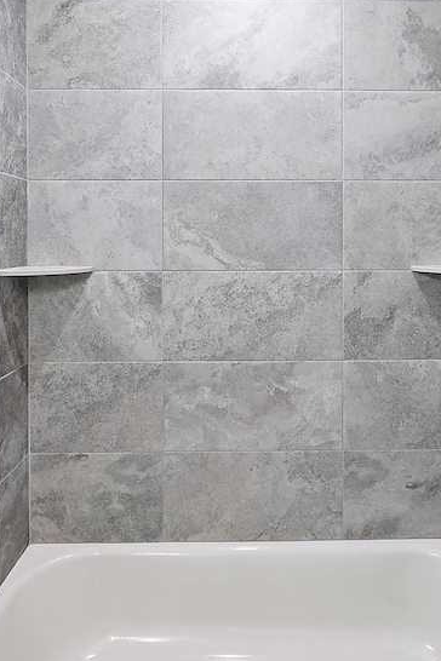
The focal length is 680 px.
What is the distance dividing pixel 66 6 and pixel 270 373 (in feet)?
4.27

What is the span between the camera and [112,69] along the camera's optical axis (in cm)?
203

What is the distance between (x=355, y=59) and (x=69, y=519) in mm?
1684

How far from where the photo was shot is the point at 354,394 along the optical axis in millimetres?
2128

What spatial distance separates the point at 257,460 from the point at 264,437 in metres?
0.07

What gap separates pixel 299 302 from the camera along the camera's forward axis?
6.87ft

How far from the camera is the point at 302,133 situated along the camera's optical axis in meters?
2.03

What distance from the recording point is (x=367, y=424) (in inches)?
84.4

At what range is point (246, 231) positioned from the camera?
2.07 m

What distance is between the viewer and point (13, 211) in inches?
78.0

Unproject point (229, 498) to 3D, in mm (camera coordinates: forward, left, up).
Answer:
(2193, -32, -511)

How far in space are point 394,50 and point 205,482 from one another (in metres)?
1.47

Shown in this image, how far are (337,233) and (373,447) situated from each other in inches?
26.6

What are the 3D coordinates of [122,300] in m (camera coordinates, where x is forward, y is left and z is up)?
(2.12, 0.30, 0.10)

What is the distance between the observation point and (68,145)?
207 centimetres

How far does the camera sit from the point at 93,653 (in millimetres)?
2138

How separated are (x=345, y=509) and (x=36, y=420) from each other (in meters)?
1.00

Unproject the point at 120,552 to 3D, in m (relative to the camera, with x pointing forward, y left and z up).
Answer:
(2.18, 0.30, -0.66)
